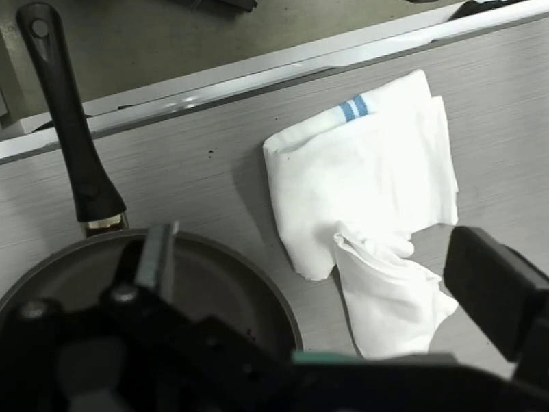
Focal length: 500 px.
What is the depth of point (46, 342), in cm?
9.6
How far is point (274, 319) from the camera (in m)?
0.508
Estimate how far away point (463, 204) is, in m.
0.548
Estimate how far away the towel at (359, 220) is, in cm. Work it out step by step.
Actual span: about 19.3 cm
Endpoints: (279, 234), (455, 204)
Span in the image = sqrt((455 - 279)^2 + (234 - 204)^2) = 179 px
Distance from the camera = focal length * actual span / span in the image = 500 * 19.3 / 179 = 53.9 cm
